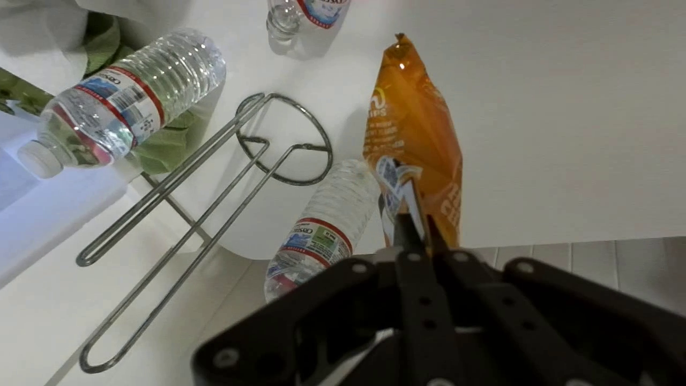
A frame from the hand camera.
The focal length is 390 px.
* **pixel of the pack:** [410, 118]
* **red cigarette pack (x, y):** Can't see any red cigarette pack.
